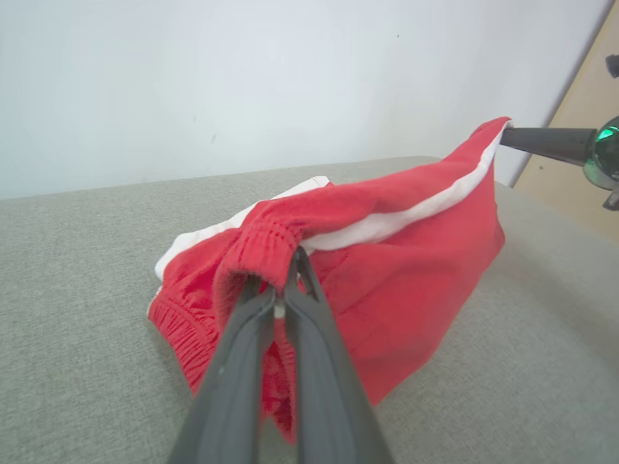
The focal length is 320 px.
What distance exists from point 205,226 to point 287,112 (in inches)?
15.91

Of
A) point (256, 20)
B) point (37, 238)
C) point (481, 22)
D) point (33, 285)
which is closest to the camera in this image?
point (33, 285)

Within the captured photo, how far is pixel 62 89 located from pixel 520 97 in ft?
3.867

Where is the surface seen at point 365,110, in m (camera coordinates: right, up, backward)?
(0.127, 0.273, -0.732)

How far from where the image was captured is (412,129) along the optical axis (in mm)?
848

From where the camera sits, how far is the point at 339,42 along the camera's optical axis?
0.616 m

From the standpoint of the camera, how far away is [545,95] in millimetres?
1087

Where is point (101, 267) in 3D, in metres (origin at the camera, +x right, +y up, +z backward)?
(-0.161, -0.028, -0.226)

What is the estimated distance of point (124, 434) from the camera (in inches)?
5.56

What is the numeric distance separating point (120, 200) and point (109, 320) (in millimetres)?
179

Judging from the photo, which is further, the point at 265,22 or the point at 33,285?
the point at 265,22

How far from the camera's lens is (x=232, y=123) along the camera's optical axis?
22.53 inches

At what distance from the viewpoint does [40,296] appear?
19.2 cm

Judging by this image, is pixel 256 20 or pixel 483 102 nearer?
pixel 256 20

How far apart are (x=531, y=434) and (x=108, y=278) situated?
1.017 ft

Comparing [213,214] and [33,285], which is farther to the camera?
[213,214]

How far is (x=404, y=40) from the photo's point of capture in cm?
69.4

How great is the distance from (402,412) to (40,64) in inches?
22.07

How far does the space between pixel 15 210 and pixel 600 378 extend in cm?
54.5

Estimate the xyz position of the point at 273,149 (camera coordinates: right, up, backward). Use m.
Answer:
(-0.073, 0.169, -0.649)

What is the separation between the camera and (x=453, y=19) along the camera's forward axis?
73.1cm

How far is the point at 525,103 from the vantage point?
105.1 cm

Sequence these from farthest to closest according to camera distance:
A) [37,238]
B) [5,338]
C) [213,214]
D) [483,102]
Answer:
[483,102]
[213,214]
[37,238]
[5,338]
